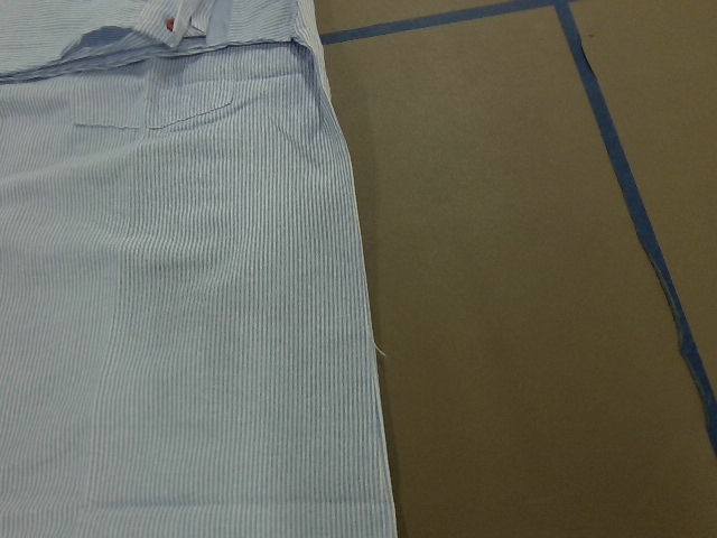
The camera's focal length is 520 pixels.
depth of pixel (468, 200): 31.8 cm
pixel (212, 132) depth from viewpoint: 34.8 cm
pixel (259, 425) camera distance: 27.8 cm
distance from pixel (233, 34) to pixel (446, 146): 17.7 cm
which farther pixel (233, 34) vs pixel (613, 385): pixel (233, 34)
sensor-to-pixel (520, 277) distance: 29.8 cm
